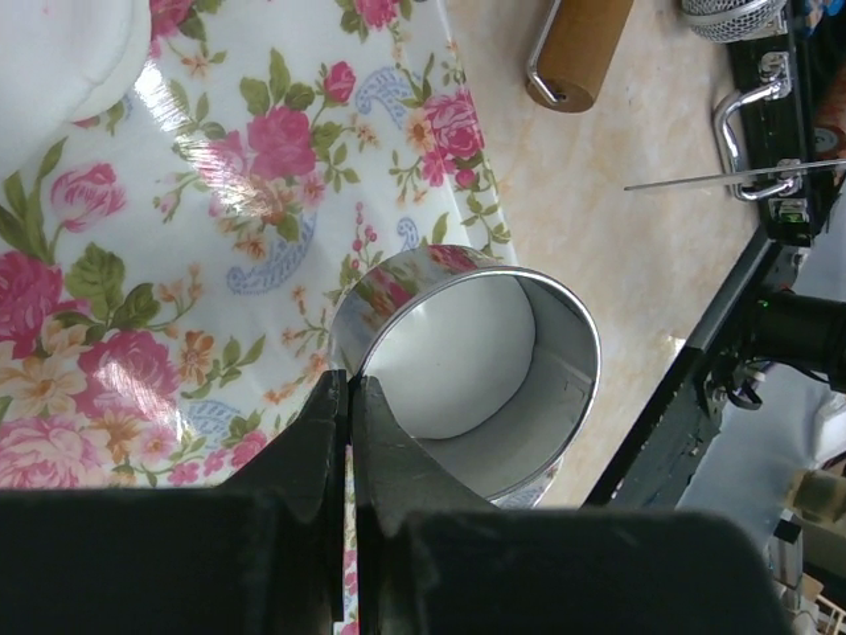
Which side edge of the frame is the floral tray at [69, 343] farthest from: left or right?
1) left 2) right
Answer:
2)
Of right or left, which half of the picture contains the part of the floral tray at [69, 343]?
1) right 2) left
Answer:
2)
